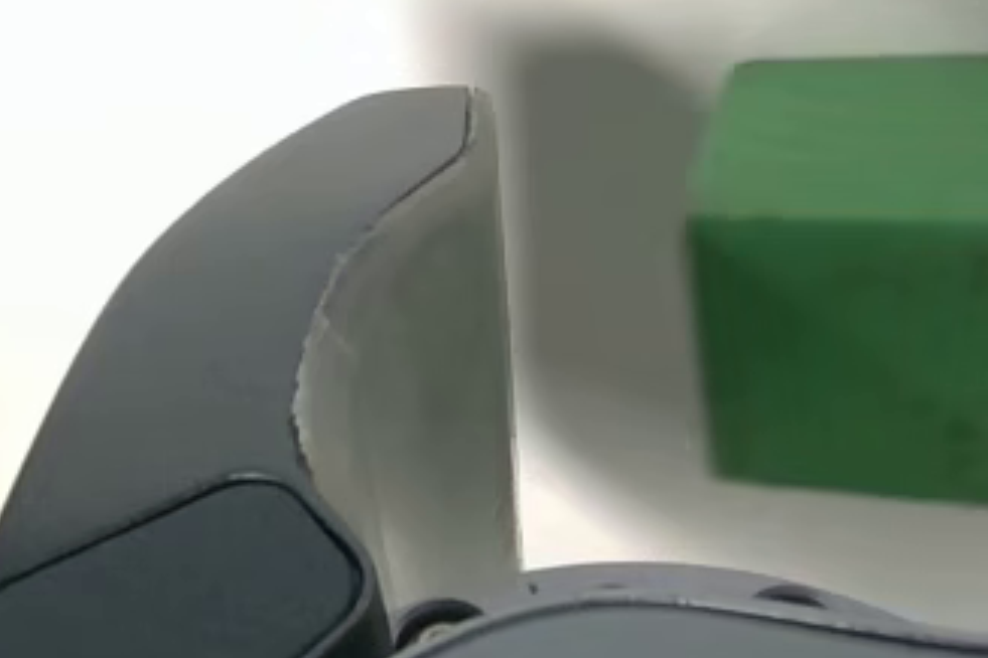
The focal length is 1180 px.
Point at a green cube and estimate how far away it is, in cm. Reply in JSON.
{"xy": [889, 273], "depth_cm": 12.9}
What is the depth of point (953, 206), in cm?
12.5
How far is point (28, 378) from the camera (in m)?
0.25
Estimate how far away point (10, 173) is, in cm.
21.7
